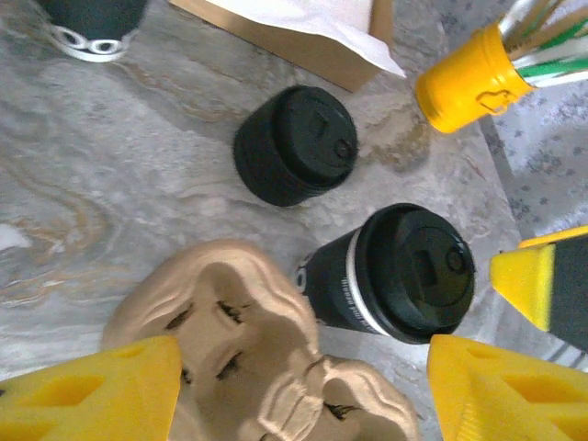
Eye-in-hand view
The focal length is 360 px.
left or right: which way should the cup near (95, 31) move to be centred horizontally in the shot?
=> right
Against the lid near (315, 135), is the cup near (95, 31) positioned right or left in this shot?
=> left
